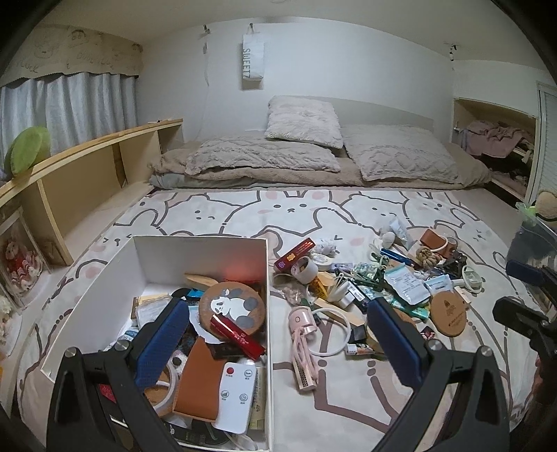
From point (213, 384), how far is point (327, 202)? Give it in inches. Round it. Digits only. 26
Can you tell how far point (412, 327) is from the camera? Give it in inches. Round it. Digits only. 3
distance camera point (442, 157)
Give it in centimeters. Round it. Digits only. 86
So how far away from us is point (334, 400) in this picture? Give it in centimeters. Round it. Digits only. 22
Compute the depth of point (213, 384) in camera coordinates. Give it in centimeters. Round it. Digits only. 19
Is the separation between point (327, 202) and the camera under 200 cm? yes
